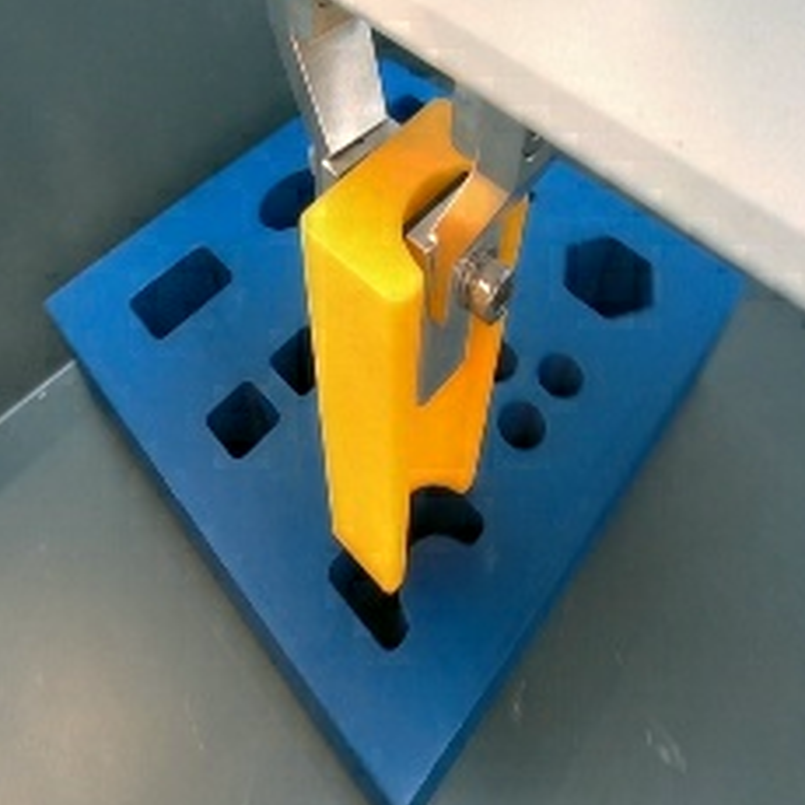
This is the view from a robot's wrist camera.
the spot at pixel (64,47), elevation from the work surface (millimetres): 100
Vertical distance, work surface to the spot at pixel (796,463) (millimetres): 0
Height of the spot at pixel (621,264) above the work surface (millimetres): 42
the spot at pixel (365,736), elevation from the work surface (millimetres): 50
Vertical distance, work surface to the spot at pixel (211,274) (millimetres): 37
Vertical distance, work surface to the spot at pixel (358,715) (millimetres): 50
